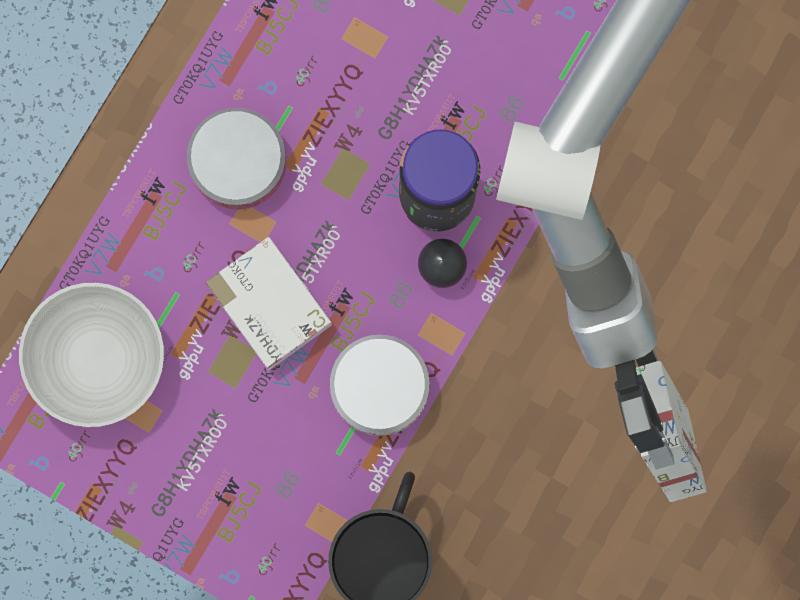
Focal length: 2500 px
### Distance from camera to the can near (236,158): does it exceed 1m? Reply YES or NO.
YES.

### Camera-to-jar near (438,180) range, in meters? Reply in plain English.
Approximately 2.04m.

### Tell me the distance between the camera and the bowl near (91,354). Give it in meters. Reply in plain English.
I'd say 2.17m.

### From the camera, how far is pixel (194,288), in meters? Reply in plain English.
It's about 2.18m away.

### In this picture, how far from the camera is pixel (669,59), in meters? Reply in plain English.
Pixel (669,59) sits about 2.20m away.

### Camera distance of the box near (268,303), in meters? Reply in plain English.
Somewhere near 2.15m.

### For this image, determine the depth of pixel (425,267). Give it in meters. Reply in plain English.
Depth: 2.15m.

